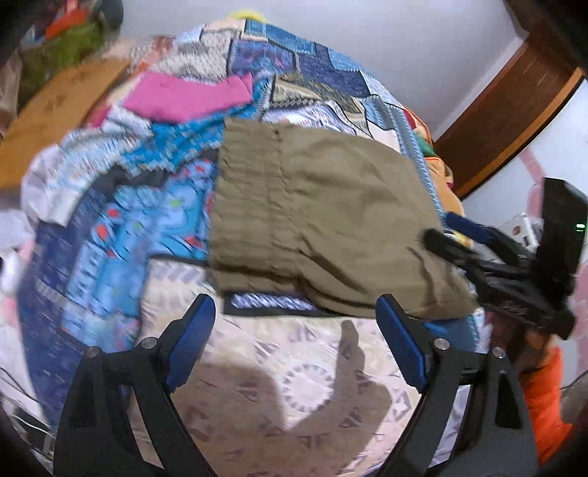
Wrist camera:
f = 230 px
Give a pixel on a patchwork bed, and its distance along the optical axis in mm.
x=279, y=374, 108 mm
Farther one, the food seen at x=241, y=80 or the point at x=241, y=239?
Not in frame
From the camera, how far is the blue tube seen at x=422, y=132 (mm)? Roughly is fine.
Not in the image
